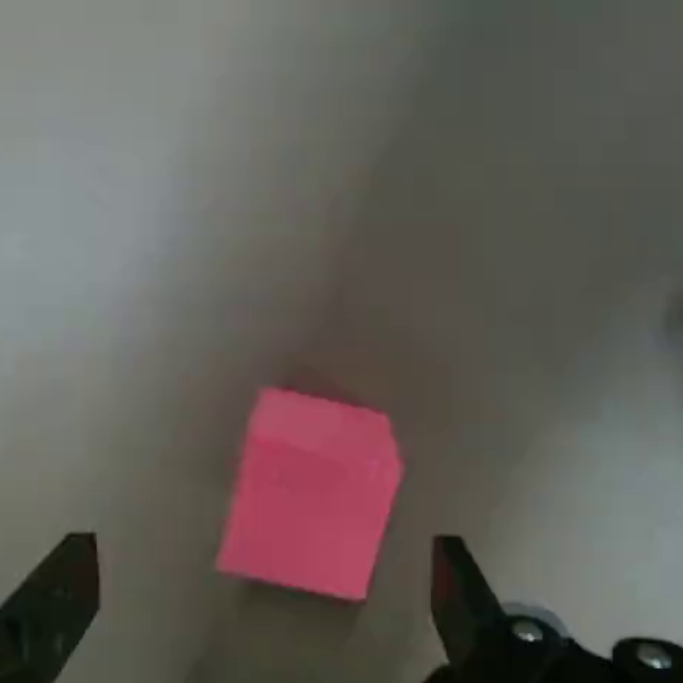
Report the horizontal and vertical correction that brings the gripper in line with the red foam block.

0.015 meters right, then 0.005 meters up.

Robot, how far forward along the approach axis is the red foam block from your fingertips?

0.049 meters.

